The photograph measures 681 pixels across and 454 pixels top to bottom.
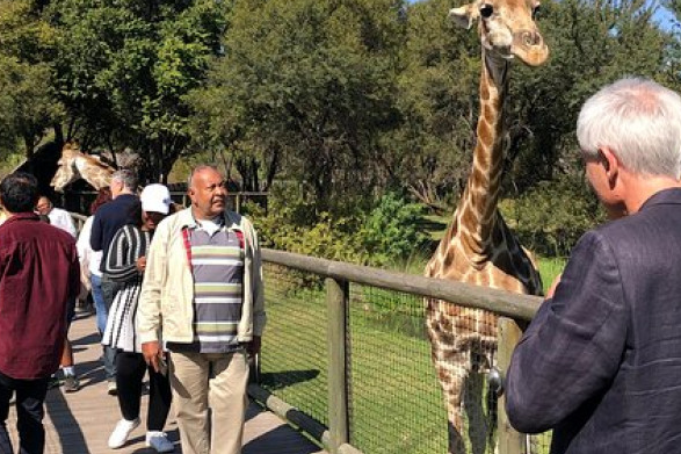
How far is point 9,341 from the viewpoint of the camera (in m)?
4.22

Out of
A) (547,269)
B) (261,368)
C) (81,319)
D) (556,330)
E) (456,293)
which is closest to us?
(556,330)

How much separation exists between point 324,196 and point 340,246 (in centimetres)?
399

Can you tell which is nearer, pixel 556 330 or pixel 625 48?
pixel 556 330

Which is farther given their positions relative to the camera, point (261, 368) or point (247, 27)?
point (247, 27)

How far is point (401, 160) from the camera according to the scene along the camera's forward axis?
25054mm

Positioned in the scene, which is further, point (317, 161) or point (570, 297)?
point (317, 161)

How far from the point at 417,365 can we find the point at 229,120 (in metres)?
12.3

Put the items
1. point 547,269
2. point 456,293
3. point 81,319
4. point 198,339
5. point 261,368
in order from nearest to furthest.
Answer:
1. point 456,293
2. point 198,339
3. point 261,368
4. point 81,319
5. point 547,269

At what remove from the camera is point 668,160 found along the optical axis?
1.80 meters

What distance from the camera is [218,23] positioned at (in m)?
29.5

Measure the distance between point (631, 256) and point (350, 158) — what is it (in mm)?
19642

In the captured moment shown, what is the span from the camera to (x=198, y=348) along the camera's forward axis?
4.67 meters

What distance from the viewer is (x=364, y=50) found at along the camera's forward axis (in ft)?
75.1

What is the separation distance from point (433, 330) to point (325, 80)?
14.4 metres

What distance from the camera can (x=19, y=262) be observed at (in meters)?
4.30

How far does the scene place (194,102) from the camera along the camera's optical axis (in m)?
26.4

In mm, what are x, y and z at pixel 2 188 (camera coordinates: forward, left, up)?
(4438, 1681, 192)

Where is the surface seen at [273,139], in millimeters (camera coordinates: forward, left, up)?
(20017, 1537, 2009)

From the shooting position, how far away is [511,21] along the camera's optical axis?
5.08 meters

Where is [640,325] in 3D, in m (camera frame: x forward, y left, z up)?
(1.67, -0.60, -0.20)

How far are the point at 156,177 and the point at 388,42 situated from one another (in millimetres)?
13067

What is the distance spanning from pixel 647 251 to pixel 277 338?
9175mm
